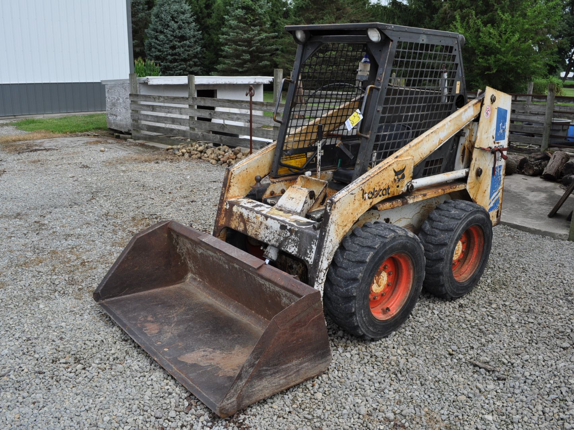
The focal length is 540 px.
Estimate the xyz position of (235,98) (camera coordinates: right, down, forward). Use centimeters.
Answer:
(-136, -308, 1428)

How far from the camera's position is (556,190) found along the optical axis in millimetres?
8271

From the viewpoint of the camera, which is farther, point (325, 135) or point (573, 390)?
point (325, 135)

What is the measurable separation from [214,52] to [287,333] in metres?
35.3

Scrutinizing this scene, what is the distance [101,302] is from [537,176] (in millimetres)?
7882

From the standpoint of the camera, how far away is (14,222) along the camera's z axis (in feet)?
21.9

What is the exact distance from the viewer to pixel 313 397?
129 inches

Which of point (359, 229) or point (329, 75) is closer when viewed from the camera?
point (359, 229)

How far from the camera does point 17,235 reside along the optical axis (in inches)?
243

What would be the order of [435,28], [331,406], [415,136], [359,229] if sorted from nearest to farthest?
[331,406] < [359,229] < [415,136] < [435,28]

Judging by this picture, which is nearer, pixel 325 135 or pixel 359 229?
pixel 359 229

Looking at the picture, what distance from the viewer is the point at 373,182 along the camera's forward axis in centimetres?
383

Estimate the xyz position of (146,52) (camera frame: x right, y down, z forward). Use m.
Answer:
(-8.40, -9.76, 32.43)

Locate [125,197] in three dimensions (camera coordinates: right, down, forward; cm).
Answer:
(-238, -26, 796)

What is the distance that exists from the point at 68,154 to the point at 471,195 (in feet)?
29.8

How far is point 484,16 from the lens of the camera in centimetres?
2228

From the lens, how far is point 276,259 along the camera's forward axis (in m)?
4.03

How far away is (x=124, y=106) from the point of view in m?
13.8

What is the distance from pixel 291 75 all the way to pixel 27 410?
10.4 feet

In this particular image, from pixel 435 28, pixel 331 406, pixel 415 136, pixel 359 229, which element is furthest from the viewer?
pixel 435 28

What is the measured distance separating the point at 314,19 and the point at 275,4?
19.2ft

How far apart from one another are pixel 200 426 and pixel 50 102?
1857 centimetres

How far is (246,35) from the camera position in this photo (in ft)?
97.6
